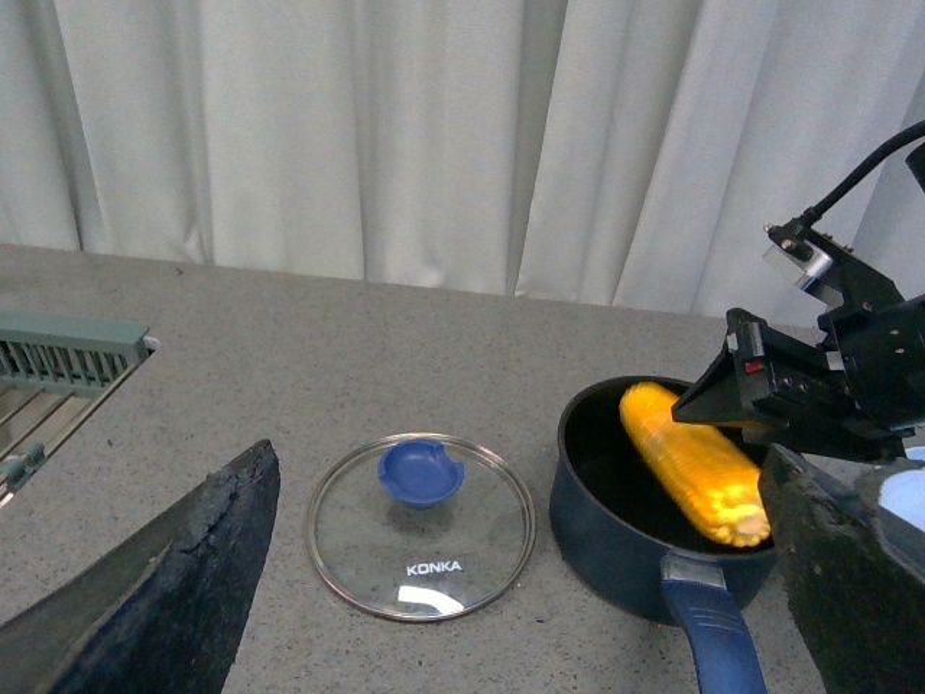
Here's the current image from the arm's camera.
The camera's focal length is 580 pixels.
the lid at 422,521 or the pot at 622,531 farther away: The lid.
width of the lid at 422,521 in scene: 16.3 cm.
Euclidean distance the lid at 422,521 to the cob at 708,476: 20.2 cm.
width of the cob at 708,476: 5.0 cm.
